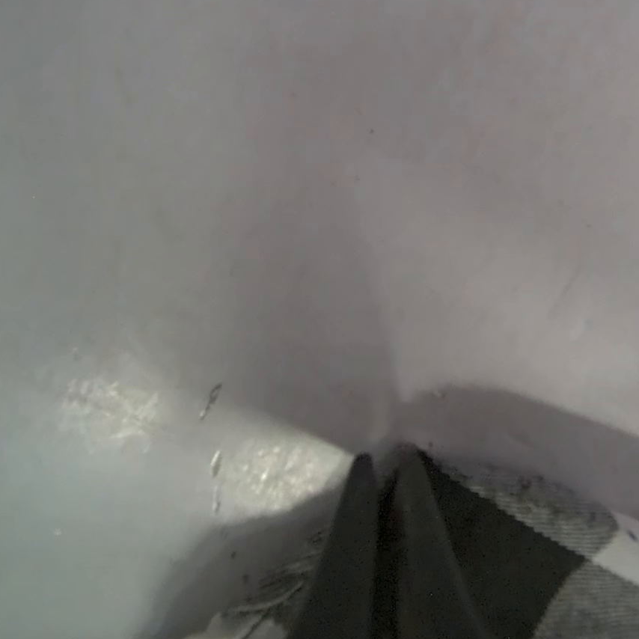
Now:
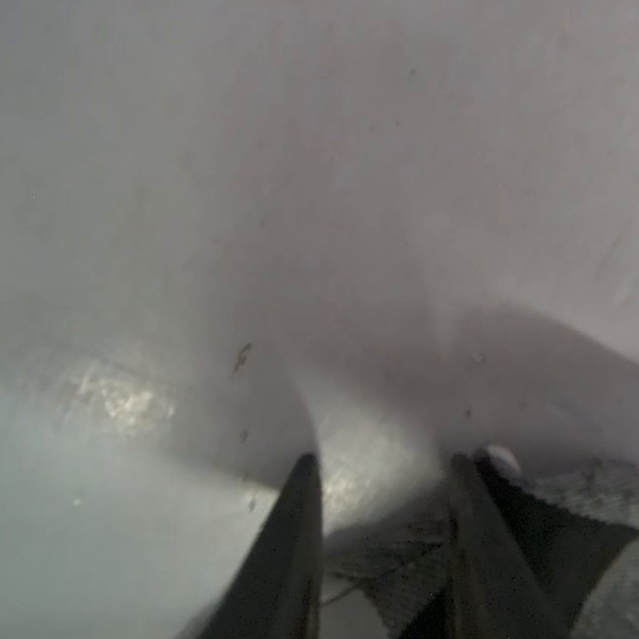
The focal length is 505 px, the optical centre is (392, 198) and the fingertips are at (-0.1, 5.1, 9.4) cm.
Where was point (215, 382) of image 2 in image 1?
[188, 421]
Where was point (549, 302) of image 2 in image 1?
[505, 343]
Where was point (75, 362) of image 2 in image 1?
[55, 403]
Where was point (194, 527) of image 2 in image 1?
[165, 557]
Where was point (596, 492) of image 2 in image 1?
[526, 500]
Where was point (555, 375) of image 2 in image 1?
[512, 409]
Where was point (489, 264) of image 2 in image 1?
[447, 308]
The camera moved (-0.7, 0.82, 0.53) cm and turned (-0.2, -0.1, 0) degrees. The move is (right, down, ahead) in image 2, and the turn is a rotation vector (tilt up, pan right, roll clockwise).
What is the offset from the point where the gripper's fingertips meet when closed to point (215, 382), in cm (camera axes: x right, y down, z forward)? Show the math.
Same point in image 1: (188, 421)
Lens distortion: small, but non-square pixels can throw off triangulation
Estimated depth: about 8.9 cm
Right of the camera: about -3.1 cm
Down from the camera: about 3.0 cm
Offset = (right, down, depth) - fingertips = (-3.1, 3.0, 8.9) - (-0.1, 5.1, 9.4) = (-3.0, -2.1, -0.5) cm
Is that point where the fingertips would close? no
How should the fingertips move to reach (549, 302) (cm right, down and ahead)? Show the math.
Same point in image 1: (505, 343)
Lens distortion: small
Corrected for the turn = (505, 343) rotated by (0.2, 0.1, 0) degrees = (506, 341)
Parallax in x = 506 - 549 = -43 px
Pixels from centre = 506 - 392 = 114 px
Depth = (focal length * move right - pixels from centre * move ahead) / parallax = (505 * (-0.7) - 114 * 0.53) / (-43) = (-353.5 - 60.42) / (-43) = -413.92 / (-43) = 9.6 cm
Right of the camera = (x - centre x) * depth / focal length = (549 - 392) * 9.6 / 505 = 3.0 cm
Down from the camera = (y - centre y) * depth / focal length = (302 - 198) * 9.6 / 505 = 2.0 cm
Offset = (right, down, depth) - fingertips = (3.0, 2.0, 9.6) - (-0.1, 5.1, 9.4) = (3.1, -3.1, 0.2) cm
Is that point where the fingertips would close? no
